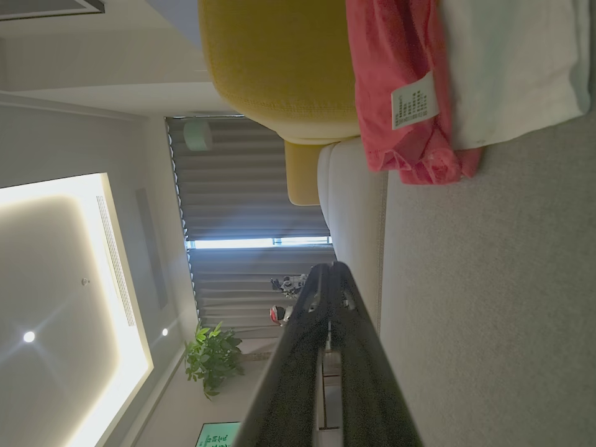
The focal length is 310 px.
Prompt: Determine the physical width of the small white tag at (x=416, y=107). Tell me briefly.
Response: The physical width of the small white tag at (x=416, y=107) comes out to 28 millimetres.

